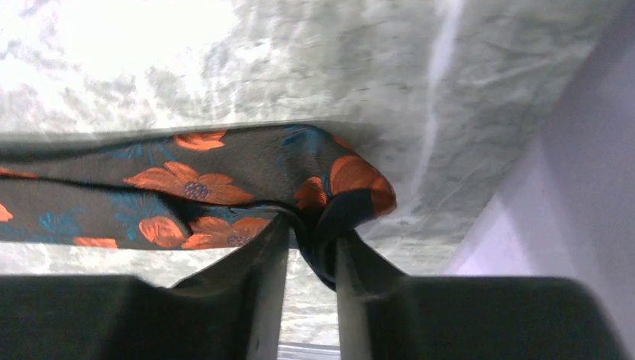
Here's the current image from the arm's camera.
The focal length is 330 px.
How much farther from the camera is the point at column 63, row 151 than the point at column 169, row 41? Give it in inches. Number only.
1.5
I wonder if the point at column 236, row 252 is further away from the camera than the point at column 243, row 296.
yes
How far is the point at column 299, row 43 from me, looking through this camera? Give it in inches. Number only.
3.6
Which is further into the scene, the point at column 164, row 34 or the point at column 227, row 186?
point at column 227, row 186
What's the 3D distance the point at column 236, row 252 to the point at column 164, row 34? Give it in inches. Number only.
2.5
